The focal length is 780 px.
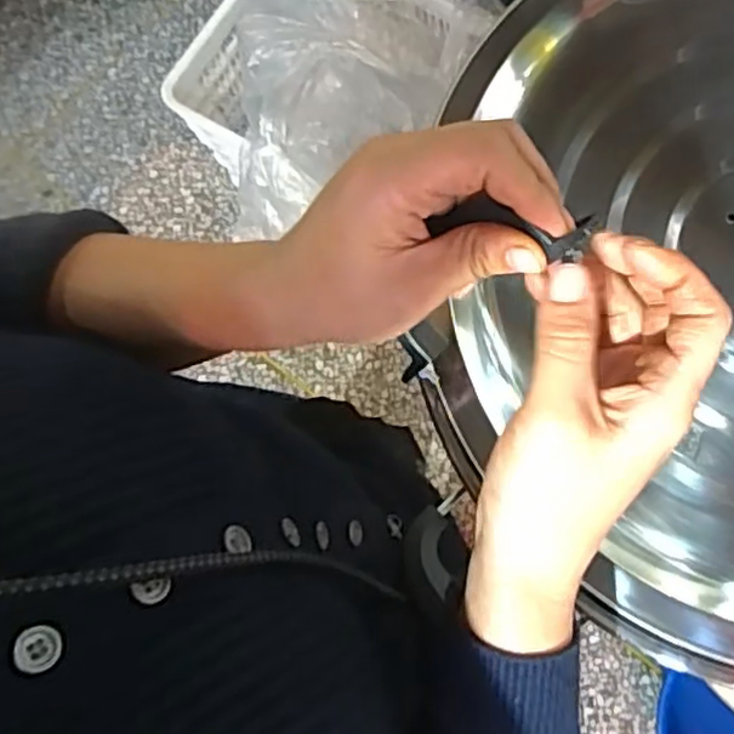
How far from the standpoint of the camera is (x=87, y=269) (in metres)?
0.35

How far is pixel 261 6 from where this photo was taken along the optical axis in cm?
117.5

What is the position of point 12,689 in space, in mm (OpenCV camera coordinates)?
(-81, 76, 221)

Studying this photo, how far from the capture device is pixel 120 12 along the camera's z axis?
64.39 inches

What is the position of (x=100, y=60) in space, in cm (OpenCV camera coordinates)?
(-49.5, -61.5, 161.6)

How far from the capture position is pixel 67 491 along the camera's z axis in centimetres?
25.4

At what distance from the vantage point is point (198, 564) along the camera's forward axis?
25.4 cm

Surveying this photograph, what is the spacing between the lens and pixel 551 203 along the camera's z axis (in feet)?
0.83

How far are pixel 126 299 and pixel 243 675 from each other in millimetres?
159

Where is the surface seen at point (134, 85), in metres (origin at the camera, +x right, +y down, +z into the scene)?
(-0.427, -0.562, 1.597)

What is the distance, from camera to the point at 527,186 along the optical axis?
247 mm

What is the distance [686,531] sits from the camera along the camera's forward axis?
0.38m

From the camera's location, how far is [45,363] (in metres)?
0.30
